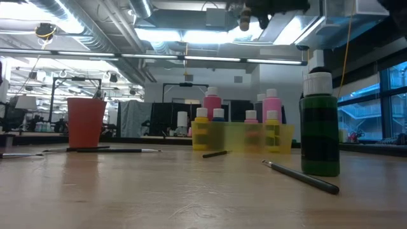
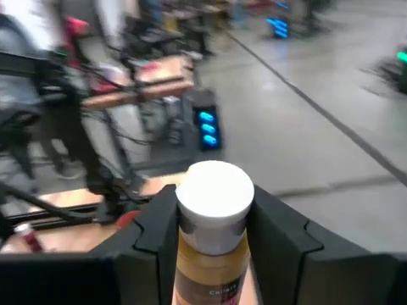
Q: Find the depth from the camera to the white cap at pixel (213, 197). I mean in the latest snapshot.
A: roughly 0.09 m
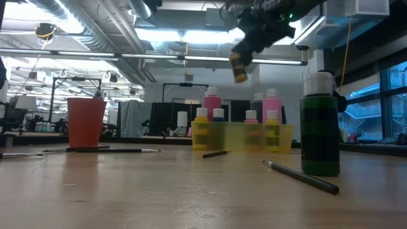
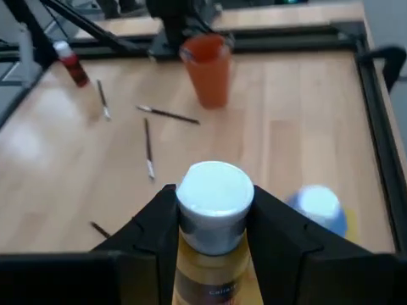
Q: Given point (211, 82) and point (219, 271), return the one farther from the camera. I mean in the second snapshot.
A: point (211, 82)
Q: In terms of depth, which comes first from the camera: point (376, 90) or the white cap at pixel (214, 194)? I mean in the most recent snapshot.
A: the white cap at pixel (214, 194)
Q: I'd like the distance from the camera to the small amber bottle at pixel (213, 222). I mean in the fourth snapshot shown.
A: roughly 0.09 m
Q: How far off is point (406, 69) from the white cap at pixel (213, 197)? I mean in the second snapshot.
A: roughly 3.81 m
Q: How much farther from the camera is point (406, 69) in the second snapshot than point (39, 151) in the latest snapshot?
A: 2.56 m
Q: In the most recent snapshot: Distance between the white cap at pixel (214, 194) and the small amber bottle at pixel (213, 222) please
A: roughly 0.01 m
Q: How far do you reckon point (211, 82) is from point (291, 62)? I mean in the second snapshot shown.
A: roughly 1.49 m
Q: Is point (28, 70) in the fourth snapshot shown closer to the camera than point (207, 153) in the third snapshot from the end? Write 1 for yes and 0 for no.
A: 1
